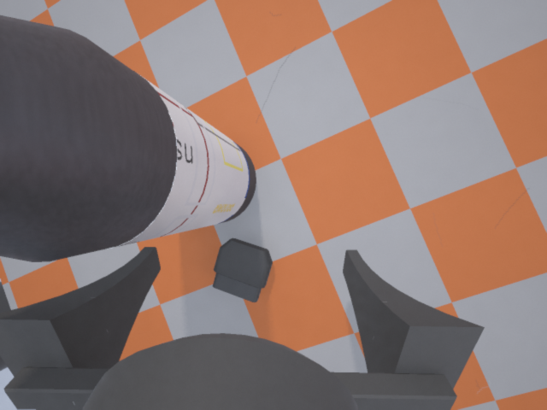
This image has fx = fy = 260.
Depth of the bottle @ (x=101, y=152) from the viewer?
Approx. 4.6 cm.

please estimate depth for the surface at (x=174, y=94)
Approx. 15.7 cm.

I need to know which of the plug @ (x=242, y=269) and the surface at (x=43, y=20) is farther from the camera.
The surface at (x=43, y=20).

